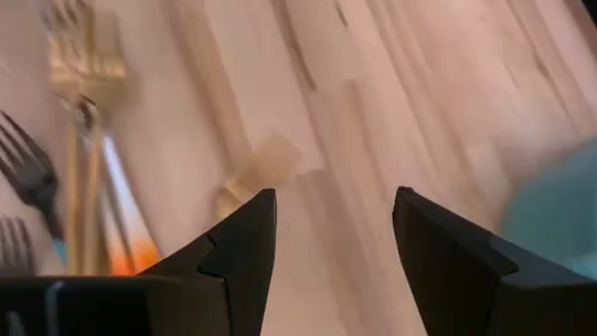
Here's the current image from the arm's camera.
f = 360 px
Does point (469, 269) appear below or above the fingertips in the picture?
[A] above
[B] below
B
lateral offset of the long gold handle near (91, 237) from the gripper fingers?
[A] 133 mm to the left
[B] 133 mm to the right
A
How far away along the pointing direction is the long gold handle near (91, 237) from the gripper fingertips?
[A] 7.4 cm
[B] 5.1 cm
A
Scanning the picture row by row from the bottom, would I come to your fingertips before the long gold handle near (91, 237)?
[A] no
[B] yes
A
